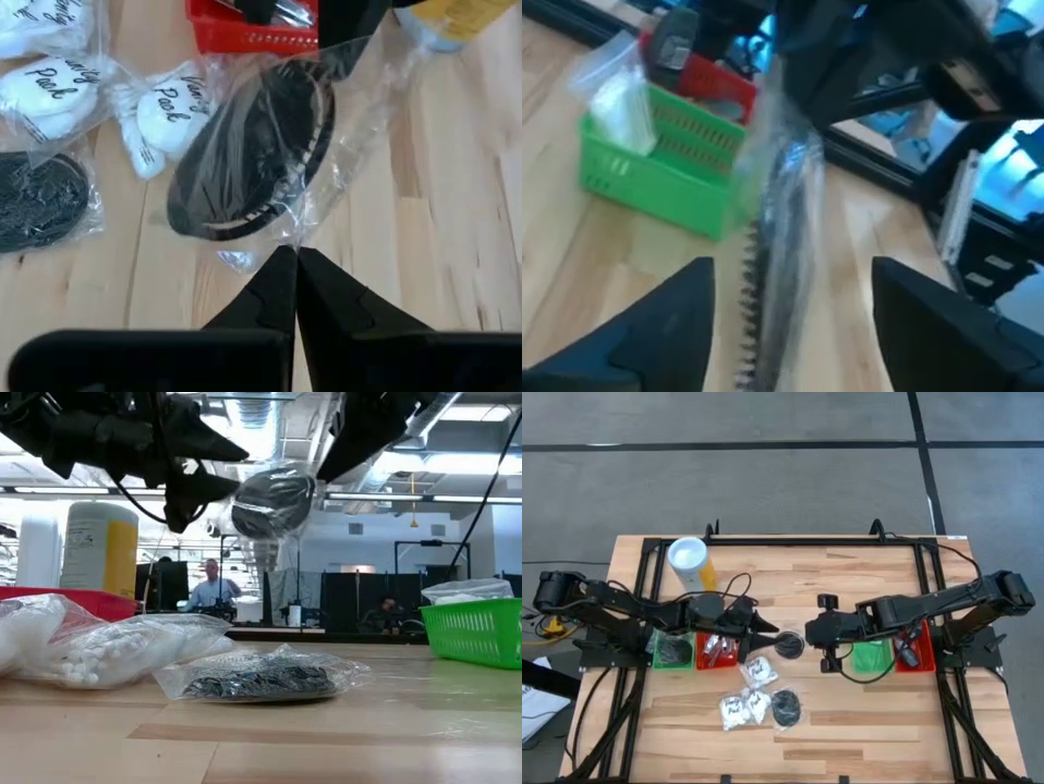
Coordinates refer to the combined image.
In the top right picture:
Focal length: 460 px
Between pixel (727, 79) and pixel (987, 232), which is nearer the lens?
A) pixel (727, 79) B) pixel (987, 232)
A)
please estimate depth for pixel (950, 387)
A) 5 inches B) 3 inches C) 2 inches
B)
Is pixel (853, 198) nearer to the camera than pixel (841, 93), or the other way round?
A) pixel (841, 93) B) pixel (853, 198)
A)
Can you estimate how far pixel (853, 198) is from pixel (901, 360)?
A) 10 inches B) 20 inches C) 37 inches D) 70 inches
B)
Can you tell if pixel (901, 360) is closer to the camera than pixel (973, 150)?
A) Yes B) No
A)
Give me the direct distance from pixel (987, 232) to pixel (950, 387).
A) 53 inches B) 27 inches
B)
